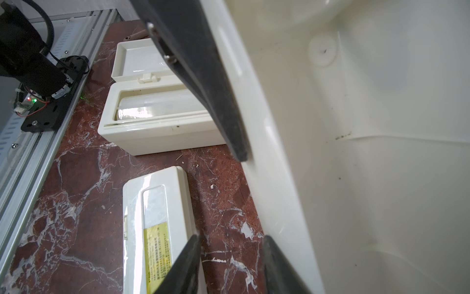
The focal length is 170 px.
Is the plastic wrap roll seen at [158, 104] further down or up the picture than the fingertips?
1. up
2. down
1.
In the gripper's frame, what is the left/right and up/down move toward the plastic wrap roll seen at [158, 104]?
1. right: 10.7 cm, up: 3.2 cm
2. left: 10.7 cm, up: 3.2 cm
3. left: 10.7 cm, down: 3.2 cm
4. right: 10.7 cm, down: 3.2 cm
2.
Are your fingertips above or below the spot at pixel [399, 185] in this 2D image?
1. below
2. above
1.
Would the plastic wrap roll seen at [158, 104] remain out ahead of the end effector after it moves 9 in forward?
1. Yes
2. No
2.
